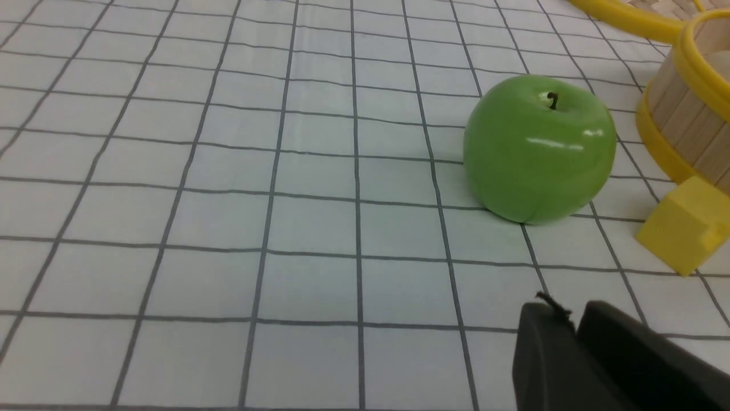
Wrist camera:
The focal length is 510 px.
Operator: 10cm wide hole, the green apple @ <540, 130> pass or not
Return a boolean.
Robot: True
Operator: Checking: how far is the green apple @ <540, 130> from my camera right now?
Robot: Maybe 250mm.
